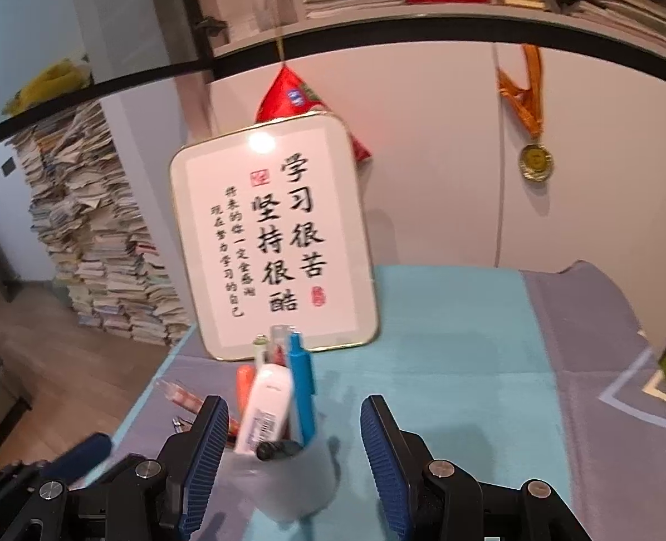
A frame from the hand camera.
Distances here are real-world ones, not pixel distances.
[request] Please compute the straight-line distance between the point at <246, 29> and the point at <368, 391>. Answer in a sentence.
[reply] Measured point to point, the point at <246, 29> and the point at <368, 391> are 0.696 meters apart.
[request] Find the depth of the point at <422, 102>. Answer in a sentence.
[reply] From where the picture was taken, the point at <422, 102> is about 0.502 meters away.
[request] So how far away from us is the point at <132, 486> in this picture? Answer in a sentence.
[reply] The estimated depth of the point at <132, 486> from the camera is 0.054 meters.
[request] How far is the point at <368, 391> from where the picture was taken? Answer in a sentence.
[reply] Seen from the camera, the point at <368, 391> lies at a depth of 0.301 meters.
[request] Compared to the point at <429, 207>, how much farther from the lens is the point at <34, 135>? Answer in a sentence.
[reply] From the camera, the point at <34, 135> is more distant than the point at <429, 207> by 0.202 meters.
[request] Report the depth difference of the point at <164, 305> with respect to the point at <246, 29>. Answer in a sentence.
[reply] The additional distance from the camera to the point at <164, 305>, beyond the point at <246, 29>, is 0.478 meters.
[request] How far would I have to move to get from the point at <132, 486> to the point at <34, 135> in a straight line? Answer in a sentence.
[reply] The distance of the point at <132, 486> from the point at <34, 135> is about 1.363 meters.
